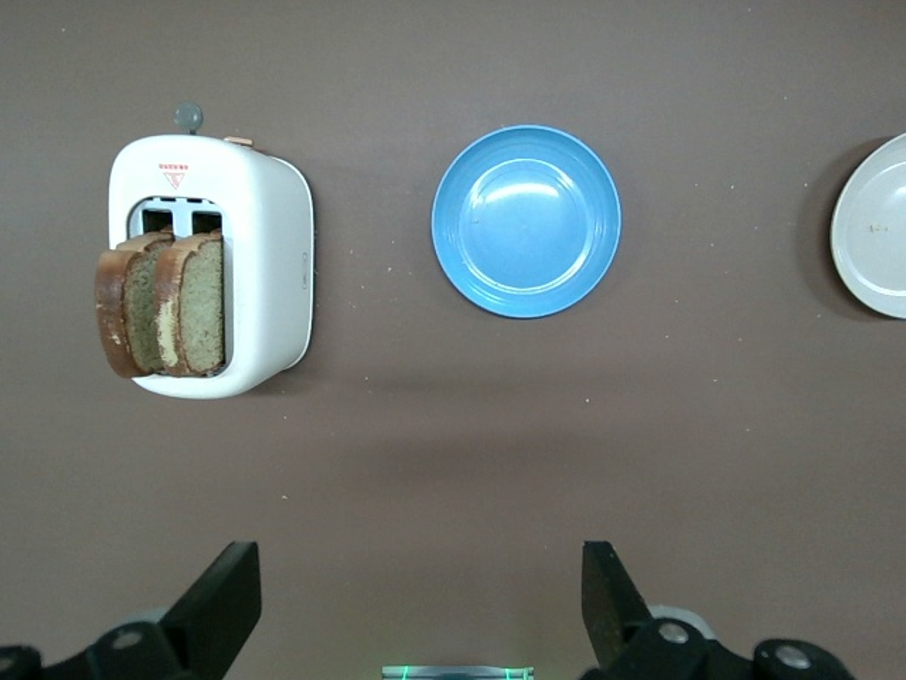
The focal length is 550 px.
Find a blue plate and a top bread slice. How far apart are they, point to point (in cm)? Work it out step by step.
Blue plate: at (527, 201), depth ≈ 59.0 cm
Top bread slice: at (123, 276), depth ≈ 38.8 cm
Difference across the image ≈ 33.0 cm
Depth difference = 59.0 - 38.8 = 20.2 cm
Straight-line distance = √(difference across the image² + depth difference²) = √(33.0² + 20.2²) = 38.7 cm
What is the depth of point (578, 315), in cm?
62.0
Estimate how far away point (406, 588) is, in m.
0.69
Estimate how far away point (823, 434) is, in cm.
63.9
